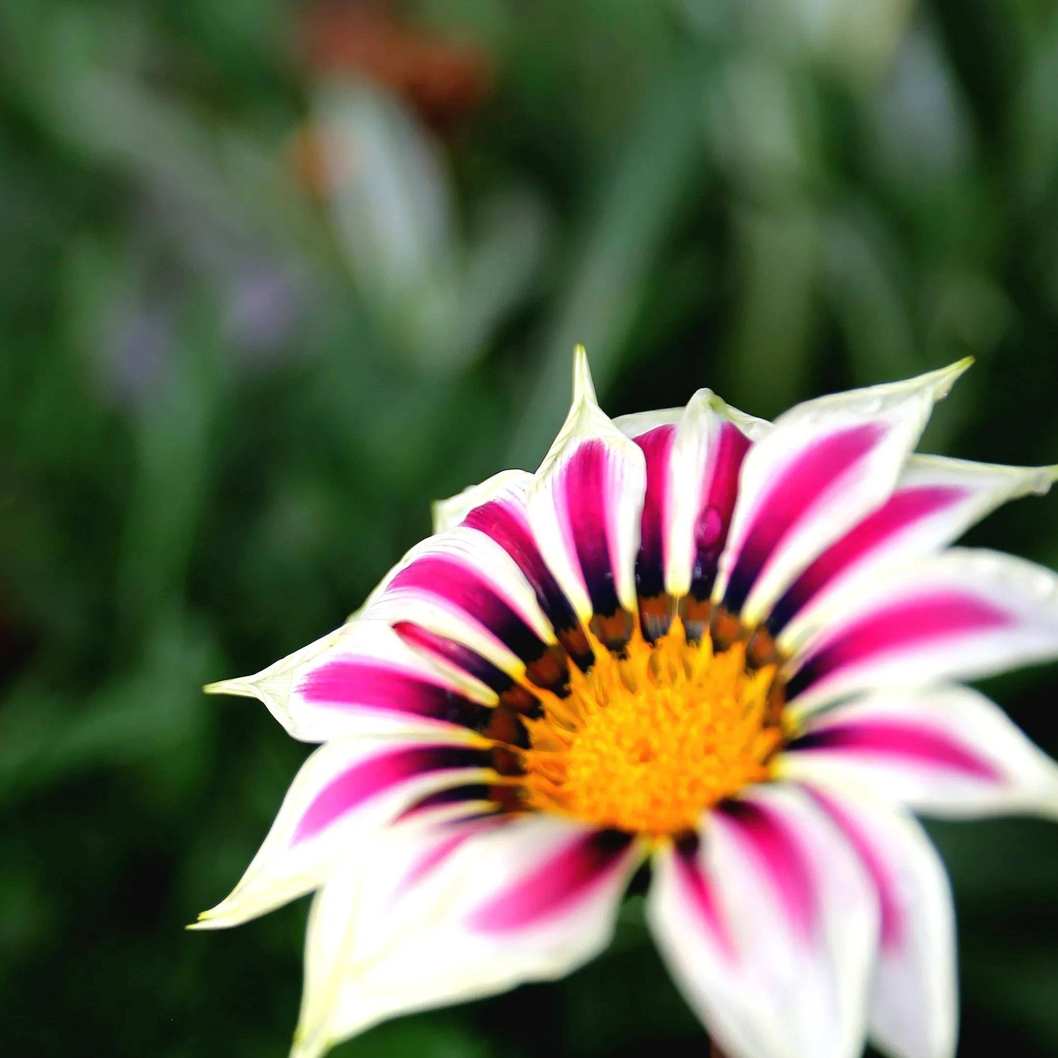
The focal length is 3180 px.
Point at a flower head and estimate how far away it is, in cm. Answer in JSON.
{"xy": [677, 734], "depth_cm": 25.9}
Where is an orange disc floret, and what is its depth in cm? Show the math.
Location: (655, 734)
Edges: (523, 780), (782, 691)
Span in pixels = √((782 - 523)² + (780 - 691)²) = 274 px
True span ≈ 2.2 cm
Depth = focal length · true span / span in pixels = 3180 · 2.2 / 274 = 25.5 cm
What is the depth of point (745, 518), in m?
0.262
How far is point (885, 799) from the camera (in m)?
0.240
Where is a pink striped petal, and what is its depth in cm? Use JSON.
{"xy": [944, 761], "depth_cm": 23.8}
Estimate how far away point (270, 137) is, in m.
0.513
